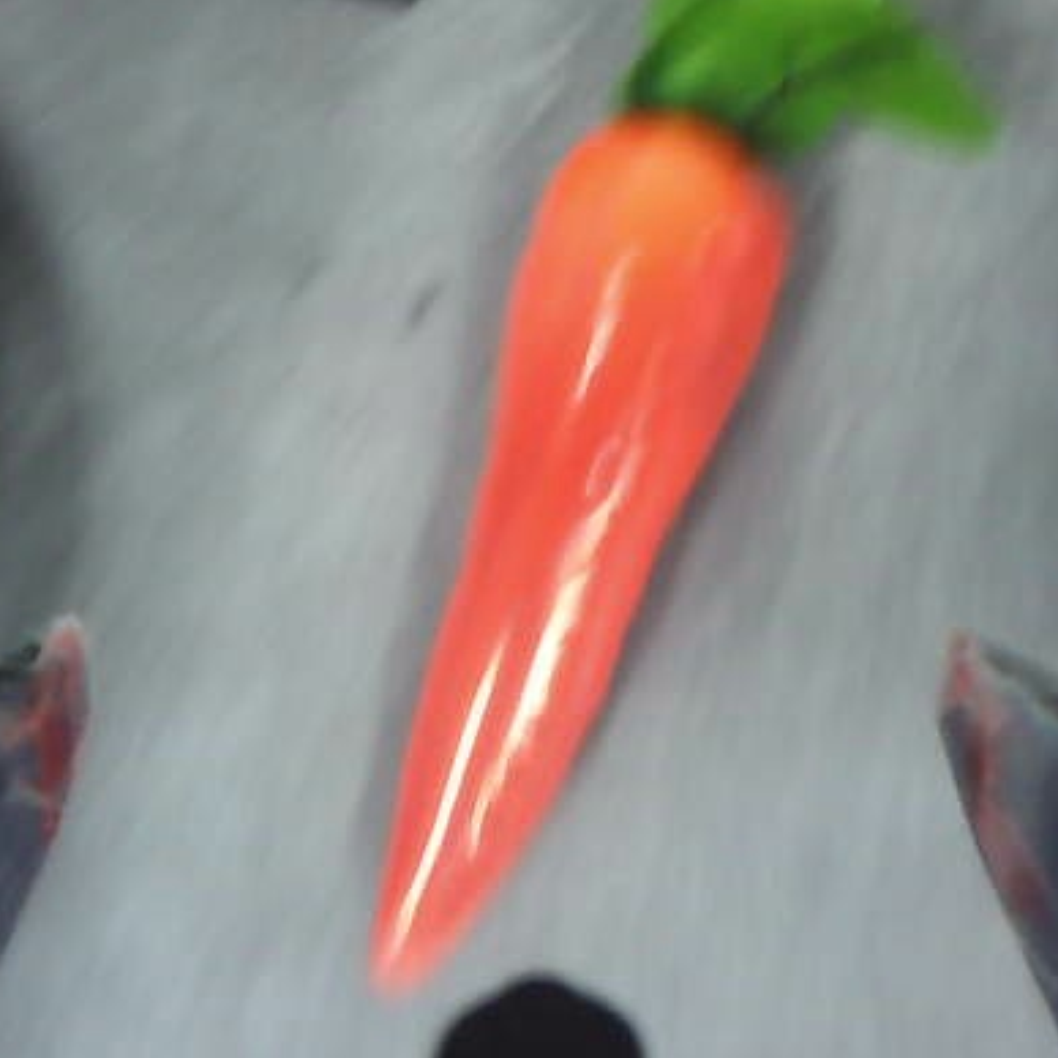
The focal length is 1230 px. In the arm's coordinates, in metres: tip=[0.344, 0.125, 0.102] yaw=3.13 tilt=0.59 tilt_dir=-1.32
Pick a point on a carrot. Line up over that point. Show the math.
Carrot: at (598, 489)
Going straight down, the gripper lands at: (589, 667)
Error right in the picture ~ 0.003 m
Error up in the picture ~ 0.028 m
Picture right, in the arm's axes = (cos(yaw), sin(yaw)) = (cos(3.13), sin(3.13)) = (-1.000, 0.012)
Picture up, in the arm's axes = (-sin(yaw), cos(yaw)) = (-0.012, -1.000)
Move = error right * picture right + error up * picture up = 0.003 * (-1.000, 0.012) + 0.028 * (-0.012, -1.000) = (-0.003, -0.028) m
Goal = tip + move = (0.344, 0.125) + (-0.003, -0.028) = (0.341, 0.097) m
Length of the move = sqrt((-0.003)**2 + (-0.028)**2) = 0.028 m
Lined up before moving (within 0.02 m)? 0.028 >= 0.02, so no
